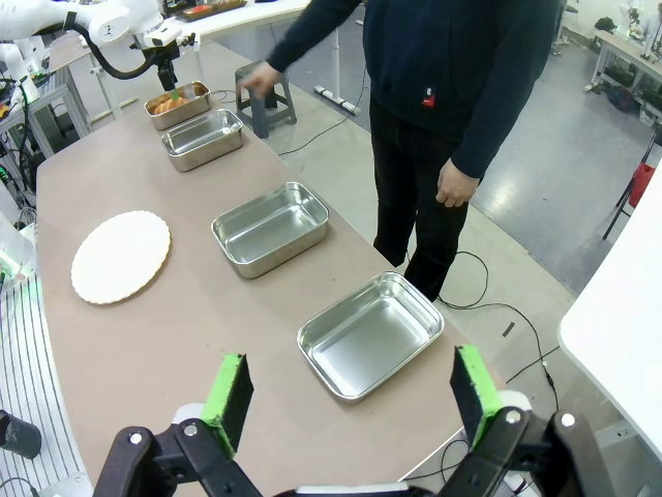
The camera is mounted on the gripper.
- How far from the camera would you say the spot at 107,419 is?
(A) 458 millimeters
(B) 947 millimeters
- (A)
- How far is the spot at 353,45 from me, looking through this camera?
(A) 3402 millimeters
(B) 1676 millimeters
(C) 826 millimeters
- (A)
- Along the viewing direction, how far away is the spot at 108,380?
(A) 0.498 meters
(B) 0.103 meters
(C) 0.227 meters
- (A)
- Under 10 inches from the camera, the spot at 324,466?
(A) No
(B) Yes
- (A)
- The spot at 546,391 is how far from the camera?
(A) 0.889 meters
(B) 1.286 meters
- (B)
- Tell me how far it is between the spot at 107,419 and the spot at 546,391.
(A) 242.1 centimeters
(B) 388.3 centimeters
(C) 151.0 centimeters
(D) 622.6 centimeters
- (C)
